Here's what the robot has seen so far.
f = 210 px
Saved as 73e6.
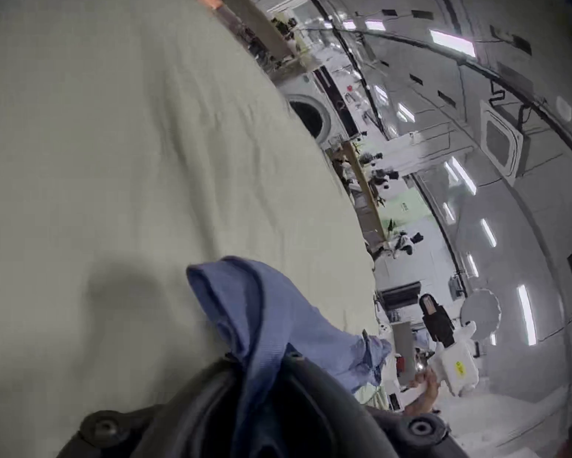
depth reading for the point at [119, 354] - 0.07m
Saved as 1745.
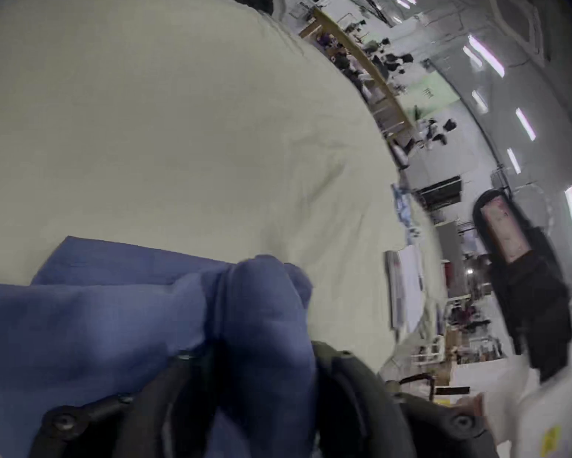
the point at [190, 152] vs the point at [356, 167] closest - the point at [190, 152]
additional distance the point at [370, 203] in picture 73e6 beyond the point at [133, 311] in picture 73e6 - 1.88m
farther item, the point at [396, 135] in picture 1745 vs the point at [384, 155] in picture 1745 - the point at [396, 135] in picture 1745
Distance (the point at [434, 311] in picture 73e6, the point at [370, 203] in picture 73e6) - 1.76m
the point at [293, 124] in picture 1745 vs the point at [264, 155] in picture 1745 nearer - the point at [264, 155] in picture 1745
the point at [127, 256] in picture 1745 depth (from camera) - 0.10m
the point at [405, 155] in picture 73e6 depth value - 6.03m
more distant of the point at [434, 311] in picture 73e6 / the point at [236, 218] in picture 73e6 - the point at [434, 311] in picture 73e6
